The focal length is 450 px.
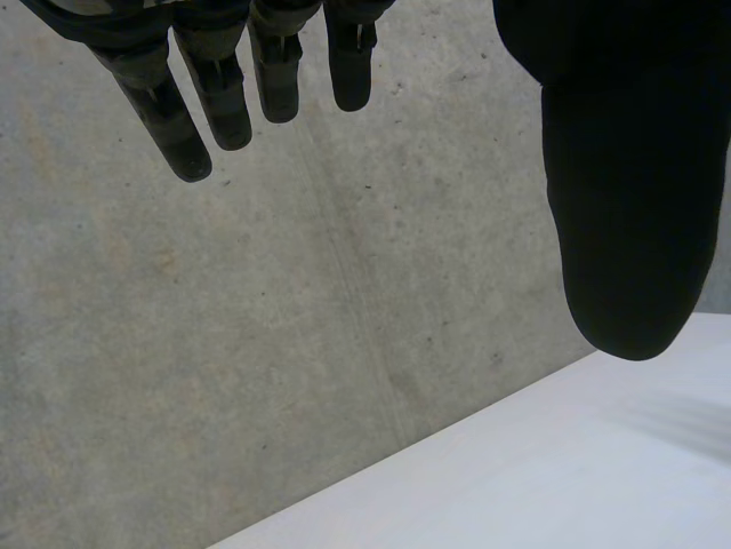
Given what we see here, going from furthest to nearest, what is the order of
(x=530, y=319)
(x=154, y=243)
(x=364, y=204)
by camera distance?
1. (x=530, y=319)
2. (x=364, y=204)
3. (x=154, y=243)

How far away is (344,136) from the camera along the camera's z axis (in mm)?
718

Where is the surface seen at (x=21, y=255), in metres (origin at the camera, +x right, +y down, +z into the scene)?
(-0.448, -0.029, 0.576)

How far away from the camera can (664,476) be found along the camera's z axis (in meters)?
0.48

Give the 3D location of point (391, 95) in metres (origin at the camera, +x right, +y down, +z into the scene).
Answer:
(0.041, -0.304, 0.745)

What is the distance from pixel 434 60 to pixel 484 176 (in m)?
0.22

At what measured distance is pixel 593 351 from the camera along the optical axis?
869 mm

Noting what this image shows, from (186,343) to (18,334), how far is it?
204 mm

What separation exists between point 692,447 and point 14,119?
3.018 ft

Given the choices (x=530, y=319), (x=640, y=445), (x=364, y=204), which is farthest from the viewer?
(x=530, y=319)

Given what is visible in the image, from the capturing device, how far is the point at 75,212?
1.956 feet

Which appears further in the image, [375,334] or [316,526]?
[375,334]

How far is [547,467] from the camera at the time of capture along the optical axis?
559mm

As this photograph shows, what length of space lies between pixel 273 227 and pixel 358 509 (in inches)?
16.51

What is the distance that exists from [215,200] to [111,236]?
0.15 meters

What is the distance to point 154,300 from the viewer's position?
62.5 cm

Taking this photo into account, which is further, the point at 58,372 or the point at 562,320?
the point at 562,320

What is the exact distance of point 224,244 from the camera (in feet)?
2.15

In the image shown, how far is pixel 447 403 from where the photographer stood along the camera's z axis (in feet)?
2.52

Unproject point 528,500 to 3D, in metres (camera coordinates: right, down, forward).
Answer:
(0.186, 0.255, 0.512)

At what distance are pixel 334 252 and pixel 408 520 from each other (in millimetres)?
390

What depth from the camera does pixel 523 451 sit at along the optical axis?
0.61 meters

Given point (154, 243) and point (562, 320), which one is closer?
point (154, 243)
